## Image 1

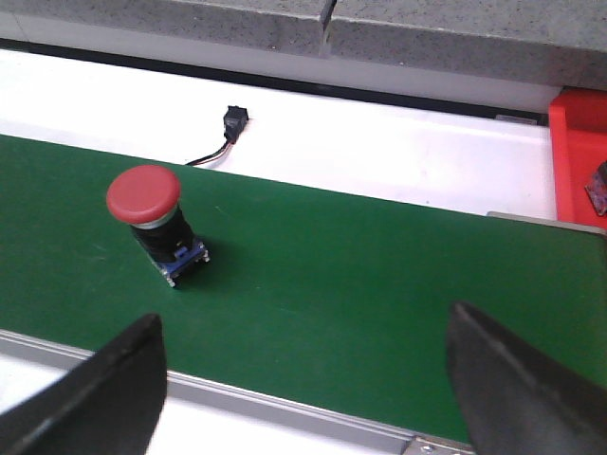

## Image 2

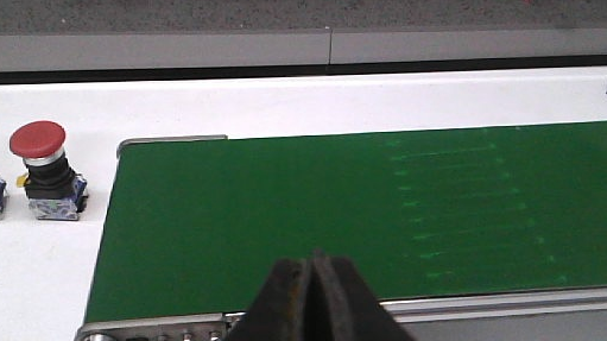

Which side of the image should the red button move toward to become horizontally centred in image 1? Right
